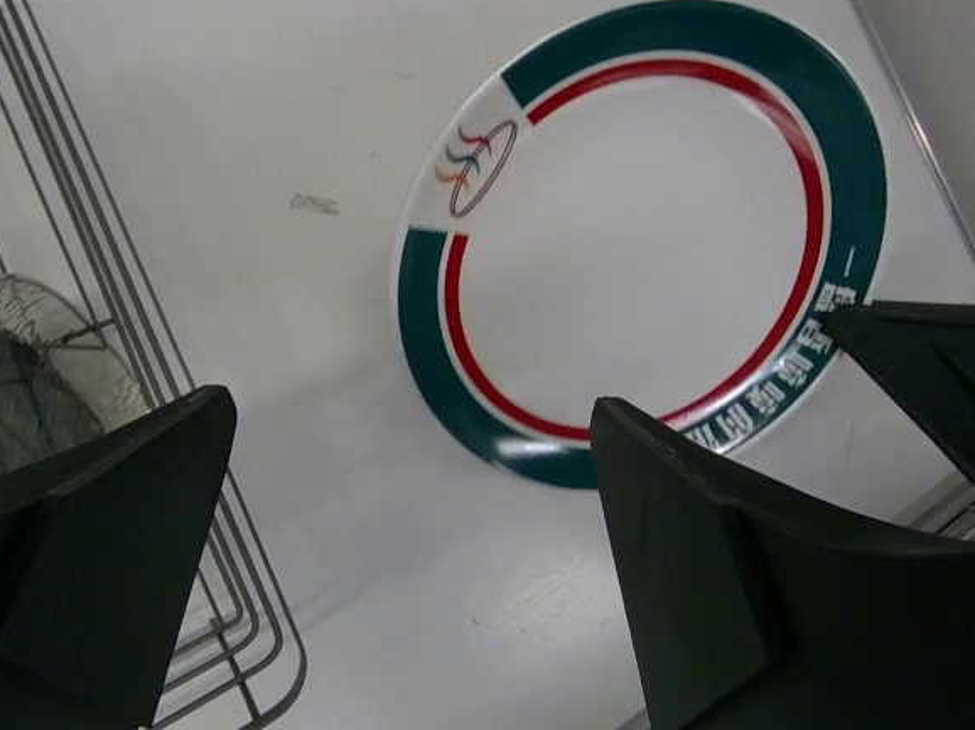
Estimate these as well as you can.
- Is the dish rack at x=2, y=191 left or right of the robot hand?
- Left.
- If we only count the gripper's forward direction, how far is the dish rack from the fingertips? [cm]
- 20.6 centimetres.
